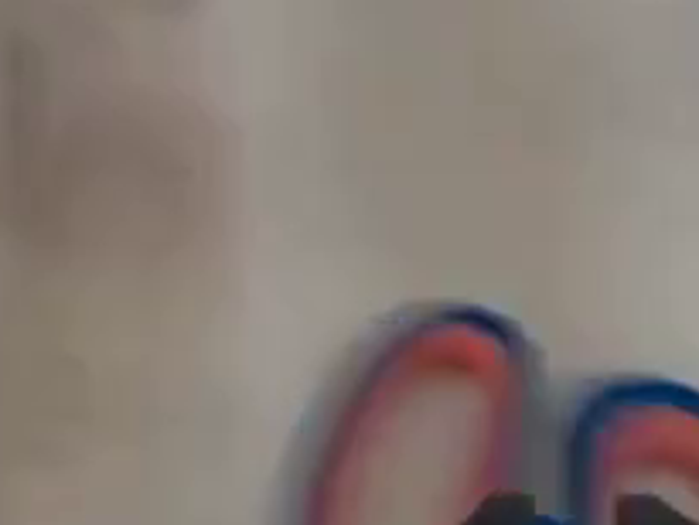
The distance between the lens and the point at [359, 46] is 22.2cm.
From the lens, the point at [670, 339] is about 20.1cm away.
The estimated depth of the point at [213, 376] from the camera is 19.9cm.
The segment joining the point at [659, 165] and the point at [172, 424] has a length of 10.5cm.
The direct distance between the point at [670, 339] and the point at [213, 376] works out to 8.4cm.
